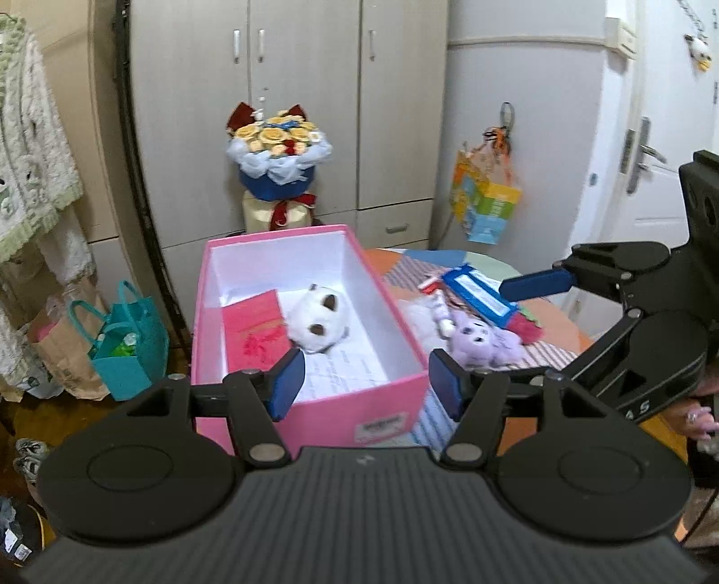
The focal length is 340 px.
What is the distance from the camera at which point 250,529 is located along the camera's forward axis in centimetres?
4.0

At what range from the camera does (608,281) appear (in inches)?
6.21

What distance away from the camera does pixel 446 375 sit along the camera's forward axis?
11.6 centimetres

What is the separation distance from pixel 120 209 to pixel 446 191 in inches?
48.60

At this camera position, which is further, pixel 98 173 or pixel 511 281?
pixel 98 173

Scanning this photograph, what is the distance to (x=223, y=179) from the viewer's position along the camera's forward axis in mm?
934

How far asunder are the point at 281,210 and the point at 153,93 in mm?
527

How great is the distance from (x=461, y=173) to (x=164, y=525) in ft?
3.610

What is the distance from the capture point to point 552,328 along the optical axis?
0.485m

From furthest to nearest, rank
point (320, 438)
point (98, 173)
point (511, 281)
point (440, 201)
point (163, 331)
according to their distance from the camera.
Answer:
point (440, 201)
point (163, 331)
point (98, 173)
point (320, 438)
point (511, 281)

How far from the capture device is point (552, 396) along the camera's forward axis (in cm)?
7.7

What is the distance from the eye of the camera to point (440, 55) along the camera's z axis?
0.998m

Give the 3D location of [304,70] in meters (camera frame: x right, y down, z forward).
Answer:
(-0.176, -0.619, 0.860)

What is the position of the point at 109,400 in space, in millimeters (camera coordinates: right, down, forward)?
(-980, 477, 960)

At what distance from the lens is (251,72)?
0.798 m

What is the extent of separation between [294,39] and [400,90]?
0.406 meters

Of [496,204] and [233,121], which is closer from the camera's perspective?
[233,121]

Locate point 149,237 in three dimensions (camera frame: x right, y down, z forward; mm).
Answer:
(-539, -99, 722)

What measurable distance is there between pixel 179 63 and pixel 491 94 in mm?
948

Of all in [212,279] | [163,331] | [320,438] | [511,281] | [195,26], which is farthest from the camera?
[163,331]

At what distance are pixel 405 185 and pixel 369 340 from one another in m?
0.920

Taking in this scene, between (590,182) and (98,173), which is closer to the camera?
(590,182)

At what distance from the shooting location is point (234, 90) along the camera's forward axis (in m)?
0.806
